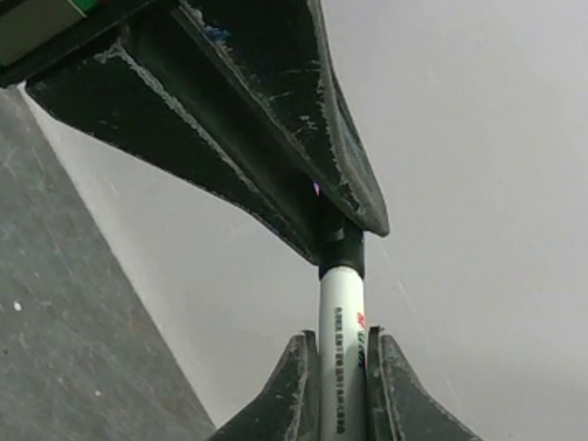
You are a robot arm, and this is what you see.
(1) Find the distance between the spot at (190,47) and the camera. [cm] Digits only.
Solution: 13.4
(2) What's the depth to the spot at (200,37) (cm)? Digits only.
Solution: 12.6
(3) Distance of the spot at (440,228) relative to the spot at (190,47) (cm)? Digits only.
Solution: 54.3
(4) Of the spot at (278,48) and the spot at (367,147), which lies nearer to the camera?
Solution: spot at (278,48)
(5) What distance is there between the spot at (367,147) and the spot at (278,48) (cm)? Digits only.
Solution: 52.9
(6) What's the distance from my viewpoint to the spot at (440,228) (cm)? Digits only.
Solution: 65.3
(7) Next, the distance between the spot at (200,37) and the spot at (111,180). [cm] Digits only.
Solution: 61.3
